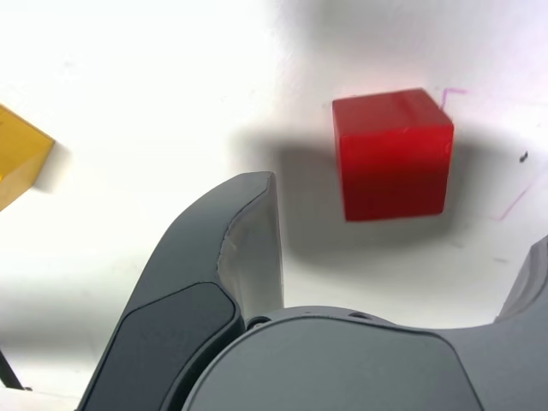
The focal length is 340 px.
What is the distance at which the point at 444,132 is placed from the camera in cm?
11.7

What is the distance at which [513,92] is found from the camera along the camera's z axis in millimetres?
143

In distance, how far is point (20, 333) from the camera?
29.5 cm

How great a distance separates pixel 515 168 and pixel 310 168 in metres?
0.101

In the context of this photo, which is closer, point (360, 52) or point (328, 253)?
point (360, 52)

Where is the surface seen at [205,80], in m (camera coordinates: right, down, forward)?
(-0.030, -0.057, 0.151)

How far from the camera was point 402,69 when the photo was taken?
14.2cm

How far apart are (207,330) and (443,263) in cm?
18.4

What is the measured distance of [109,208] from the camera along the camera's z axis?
20.0 centimetres

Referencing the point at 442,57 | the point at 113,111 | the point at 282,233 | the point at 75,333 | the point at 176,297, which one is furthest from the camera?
the point at 75,333

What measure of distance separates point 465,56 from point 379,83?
3.5 cm

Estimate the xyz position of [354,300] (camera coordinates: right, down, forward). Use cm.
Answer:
(5.8, 6.6, 23.2)

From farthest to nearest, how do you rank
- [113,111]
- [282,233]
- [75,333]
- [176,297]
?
[75,333] > [282,233] > [113,111] > [176,297]

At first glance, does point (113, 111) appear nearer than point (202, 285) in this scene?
No

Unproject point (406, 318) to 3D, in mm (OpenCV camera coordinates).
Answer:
(97, 81, 239)

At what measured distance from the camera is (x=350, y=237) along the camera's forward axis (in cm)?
19.9

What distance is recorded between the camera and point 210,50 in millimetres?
143

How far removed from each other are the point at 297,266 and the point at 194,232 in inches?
5.36

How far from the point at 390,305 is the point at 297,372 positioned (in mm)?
200

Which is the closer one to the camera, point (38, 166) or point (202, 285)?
point (202, 285)

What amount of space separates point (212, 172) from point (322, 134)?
6.1 cm

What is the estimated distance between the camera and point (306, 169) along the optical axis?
0.174m

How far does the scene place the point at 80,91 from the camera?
0.520 ft
